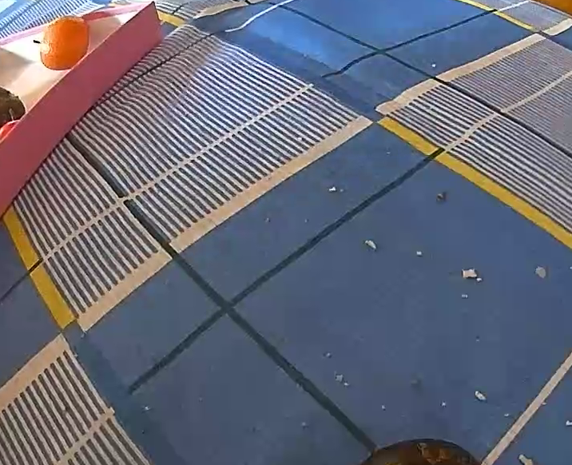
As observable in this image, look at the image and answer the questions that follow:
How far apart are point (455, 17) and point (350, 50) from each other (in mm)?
87

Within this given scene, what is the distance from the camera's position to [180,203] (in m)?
0.200

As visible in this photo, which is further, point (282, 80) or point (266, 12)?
point (266, 12)

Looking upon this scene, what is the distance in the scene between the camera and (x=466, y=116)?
21.6 cm

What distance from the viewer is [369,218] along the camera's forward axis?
0.596ft

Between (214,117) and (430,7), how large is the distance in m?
0.172

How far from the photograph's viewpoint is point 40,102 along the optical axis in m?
0.224

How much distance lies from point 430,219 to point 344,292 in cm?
4.5

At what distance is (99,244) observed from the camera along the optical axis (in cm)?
19.2

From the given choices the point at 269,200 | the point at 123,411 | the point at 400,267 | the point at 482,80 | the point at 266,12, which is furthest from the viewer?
the point at 266,12

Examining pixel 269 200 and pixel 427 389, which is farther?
pixel 269 200

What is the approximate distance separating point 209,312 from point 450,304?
0.080 meters

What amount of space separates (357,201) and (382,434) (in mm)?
91

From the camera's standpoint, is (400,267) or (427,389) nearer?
(427,389)

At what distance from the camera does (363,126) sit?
0.712 feet

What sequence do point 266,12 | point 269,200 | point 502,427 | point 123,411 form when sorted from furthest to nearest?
1. point 266,12
2. point 269,200
3. point 123,411
4. point 502,427

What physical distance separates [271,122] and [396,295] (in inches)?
4.32

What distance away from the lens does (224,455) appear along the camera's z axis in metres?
0.130

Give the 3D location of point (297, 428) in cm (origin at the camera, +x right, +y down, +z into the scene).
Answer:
(0.2, 5.5, 13.2)

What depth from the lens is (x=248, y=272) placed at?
172 mm

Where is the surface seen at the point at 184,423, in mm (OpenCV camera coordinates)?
(-32, 54, 138)

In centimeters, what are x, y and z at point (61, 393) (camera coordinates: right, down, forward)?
(-7.9, 4.7, 15.0)

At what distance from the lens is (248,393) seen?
142mm
